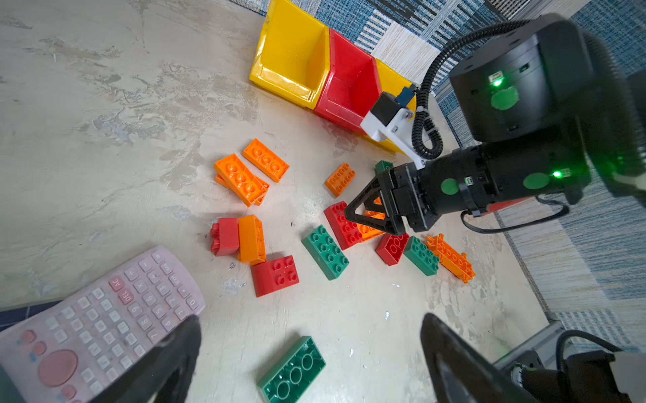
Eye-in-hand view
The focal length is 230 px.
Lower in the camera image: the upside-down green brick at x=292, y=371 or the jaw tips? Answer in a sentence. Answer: In the camera image, the upside-down green brick at x=292, y=371 appears lower than the jaw tips.
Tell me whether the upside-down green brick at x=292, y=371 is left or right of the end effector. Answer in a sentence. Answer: Horizontally, the upside-down green brick at x=292, y=371 is offset from the gripper to the left.
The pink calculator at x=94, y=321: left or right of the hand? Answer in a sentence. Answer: To grasp the pink calculator at x=94, y=321, the jaws have to slide left.
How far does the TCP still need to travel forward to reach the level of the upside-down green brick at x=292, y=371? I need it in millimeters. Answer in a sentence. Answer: In the gripper's forward direction, the gap from the tips to the upside-down green brick at x=292, y=371 measures 70 millimeters.
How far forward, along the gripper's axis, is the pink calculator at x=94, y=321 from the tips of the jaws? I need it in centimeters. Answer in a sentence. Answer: Looking down the gripper's axis, the fingertips are behind the pink calculator at x=94, y=321 by 5.5 centimeters.
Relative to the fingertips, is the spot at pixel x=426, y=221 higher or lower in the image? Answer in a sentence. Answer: The spot at pixel x=426, y=221 is higher in the image.
